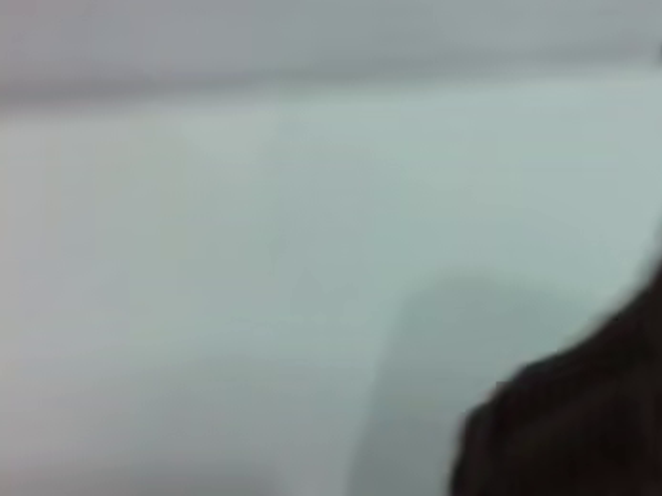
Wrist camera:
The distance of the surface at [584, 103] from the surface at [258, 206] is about 14.4 cm.
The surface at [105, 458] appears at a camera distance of 35.0 cm.
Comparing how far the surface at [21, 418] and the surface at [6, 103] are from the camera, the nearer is the surface at [21, 418].
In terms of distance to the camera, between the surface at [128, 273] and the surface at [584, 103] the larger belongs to the surface at [584, 103].
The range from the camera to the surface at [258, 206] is 40.9 cm.
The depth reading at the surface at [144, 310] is 38.0 cm.
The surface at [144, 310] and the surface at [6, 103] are 10.0 cm apart.
